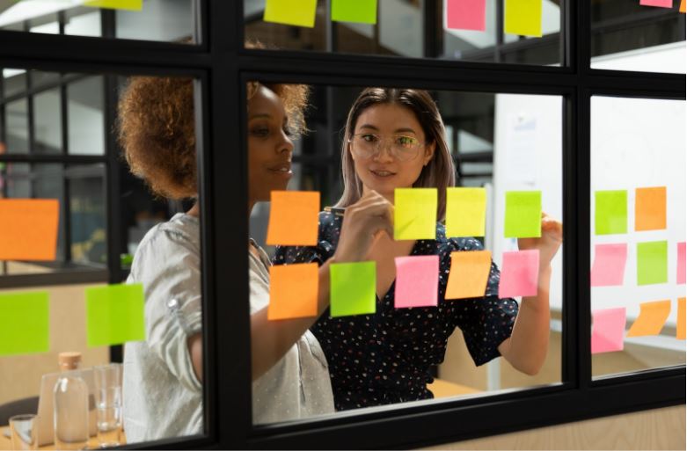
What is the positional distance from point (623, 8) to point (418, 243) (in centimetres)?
258

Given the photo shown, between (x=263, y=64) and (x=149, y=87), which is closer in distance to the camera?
(x=263, y=64)

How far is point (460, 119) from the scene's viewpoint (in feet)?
15.2

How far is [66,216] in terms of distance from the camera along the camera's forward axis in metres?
5.05

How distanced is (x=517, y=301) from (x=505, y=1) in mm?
598

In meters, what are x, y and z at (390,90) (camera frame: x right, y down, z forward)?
(0.10, -0.29, 1.64)

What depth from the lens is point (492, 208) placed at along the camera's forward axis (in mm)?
3971

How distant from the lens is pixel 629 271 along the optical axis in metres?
3.56

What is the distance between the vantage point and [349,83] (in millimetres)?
1183

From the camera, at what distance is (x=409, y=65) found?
1.22 meters

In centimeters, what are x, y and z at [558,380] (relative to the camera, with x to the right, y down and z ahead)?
(41, 29, 145)

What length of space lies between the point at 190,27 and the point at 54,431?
91 centimetres

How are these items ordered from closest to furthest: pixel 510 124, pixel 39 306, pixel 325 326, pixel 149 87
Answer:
1. pixel 39 306
2. pixel 149 87
3. pixel 325 326
4. pixel 510 124

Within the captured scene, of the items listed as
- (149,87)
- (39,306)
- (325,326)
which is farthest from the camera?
(325,326)

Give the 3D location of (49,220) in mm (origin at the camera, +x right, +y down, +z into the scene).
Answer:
(-396, -7, 1028)

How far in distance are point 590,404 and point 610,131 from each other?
2.11 metres

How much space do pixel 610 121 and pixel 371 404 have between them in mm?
2127

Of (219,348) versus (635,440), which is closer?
(219,348)

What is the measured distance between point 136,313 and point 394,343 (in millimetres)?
697

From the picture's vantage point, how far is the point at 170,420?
122 centimetres

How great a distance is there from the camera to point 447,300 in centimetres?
167

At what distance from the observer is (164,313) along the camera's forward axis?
1.14m

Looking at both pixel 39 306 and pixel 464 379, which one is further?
pixel 464 379
